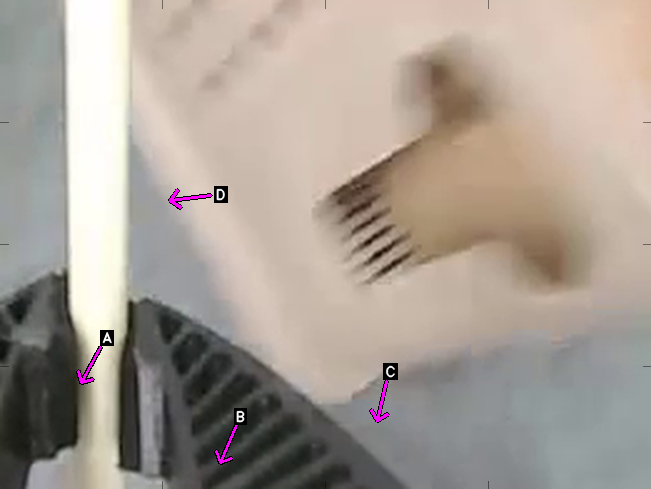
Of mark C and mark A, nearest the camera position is mark A.
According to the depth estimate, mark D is 11.9 in from the camera.
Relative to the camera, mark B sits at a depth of 4.2 in.
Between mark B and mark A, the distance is 1.3 in.
